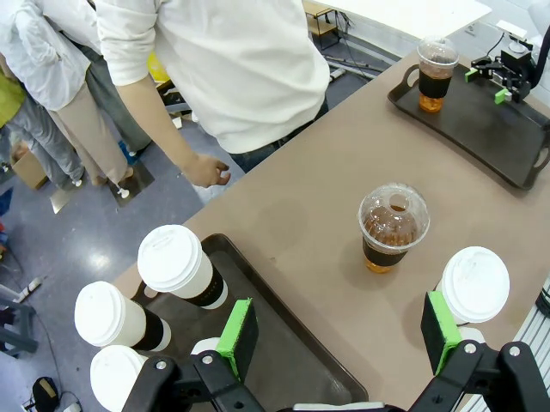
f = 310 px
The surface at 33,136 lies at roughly 63.9 in from the camera.
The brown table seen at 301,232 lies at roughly 21.7 in from the camera.
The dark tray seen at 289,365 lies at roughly 17.2 in from the camera.
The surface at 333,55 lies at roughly 93.0 in from the camera.
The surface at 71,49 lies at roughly 46.8 in from the camera.
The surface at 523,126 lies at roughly 22.4 in from the camera.
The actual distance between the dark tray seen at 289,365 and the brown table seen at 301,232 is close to 9.1 in.
